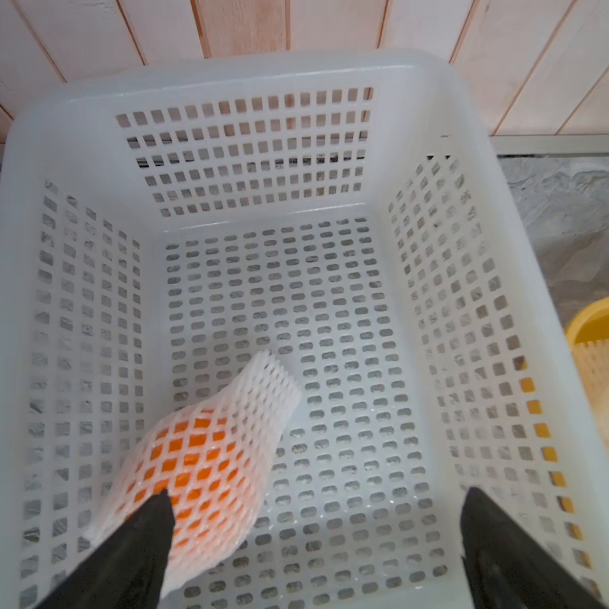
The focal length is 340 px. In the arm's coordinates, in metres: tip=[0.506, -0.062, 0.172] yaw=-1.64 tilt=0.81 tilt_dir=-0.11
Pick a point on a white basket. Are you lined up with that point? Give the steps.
White basket: at (241, 206)
Where the gripper would land, going straight down: (306, 466)
Offset right in the picture ≈ -0.055 m
Offset up in the picture ≈ 0.183 m
Picture right, in the arm's axes = (cos(yaw), sin(yaw)) = (cos(-1.64), sin(-1.64)) = (-0.069, -0.998)
Picture up, in the arm's axes = (-sin(yaw), cos(yaw)) = (0.998, -0.069)
Move = offset right × picture right + offset up × picture up = -0.055 × (-0.069, -0.998) + 0.183 × (0.998, -0.069) = (0.186, 0.042) m
Target = tip + move = (0.506, -0.062) + (0.186, 0.042) = (0.692, -0.020) m
Distance to move = √(0.186² + 0.042²) = 0.191 m
Lined up (within 0.02 m)? 0.191 ≥ 0.02, so no
